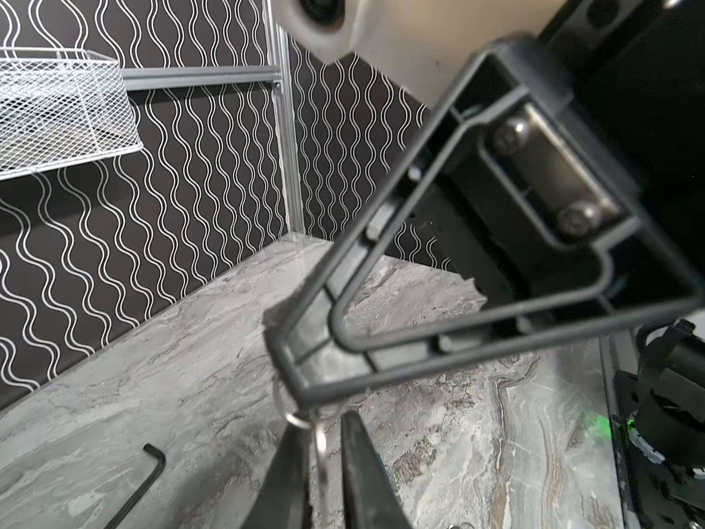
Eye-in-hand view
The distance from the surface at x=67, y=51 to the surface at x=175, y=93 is 17.1 centimeters.
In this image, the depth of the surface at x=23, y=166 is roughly 31.0 centimeters.
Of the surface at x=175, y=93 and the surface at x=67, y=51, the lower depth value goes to the surface at x=67, y=51.
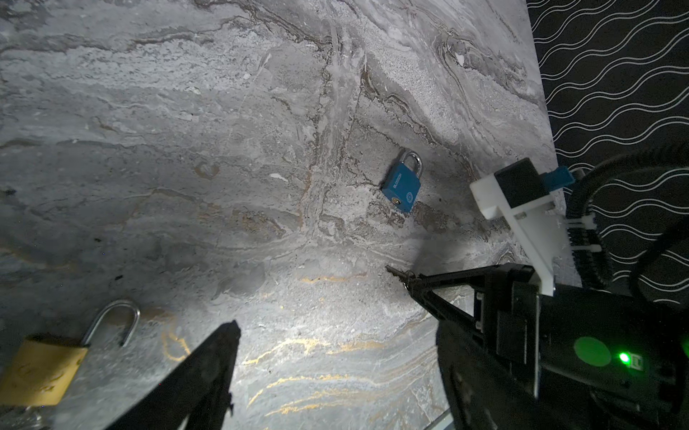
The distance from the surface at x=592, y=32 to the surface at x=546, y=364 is 63.4 centimeters.
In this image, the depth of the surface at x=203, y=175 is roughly 16.7 centimeters.
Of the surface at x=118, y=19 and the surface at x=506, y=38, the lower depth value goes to the surface at x=118, y=19.
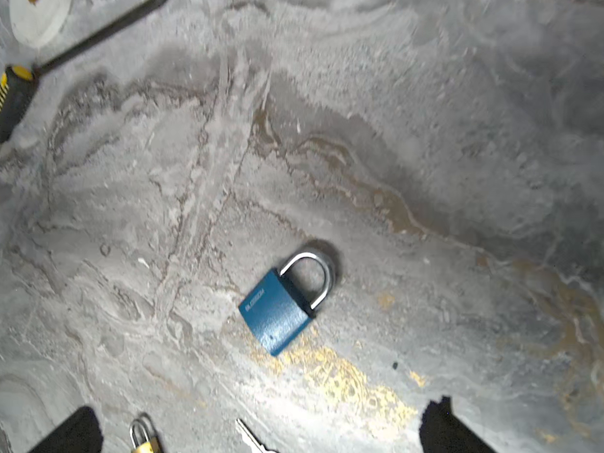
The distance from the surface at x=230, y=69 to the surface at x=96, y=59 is 16.0 centimeters.
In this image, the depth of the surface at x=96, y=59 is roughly 28.8 centimeters.
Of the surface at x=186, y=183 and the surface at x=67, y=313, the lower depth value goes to the surface at x=186, y=183.
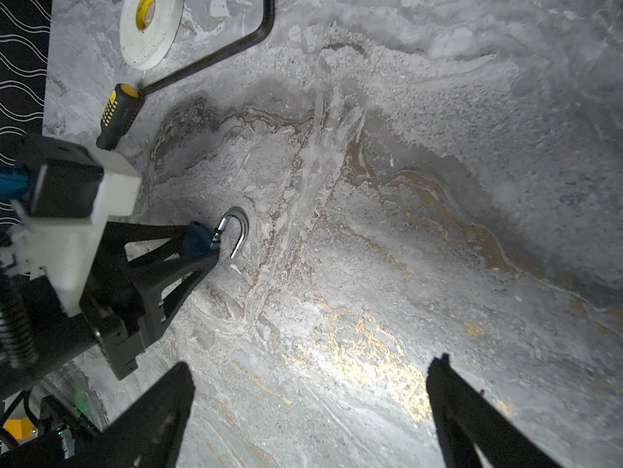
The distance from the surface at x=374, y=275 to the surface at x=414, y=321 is 3.6 centimeters.
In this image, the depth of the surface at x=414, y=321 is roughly 16.7 centimeters.
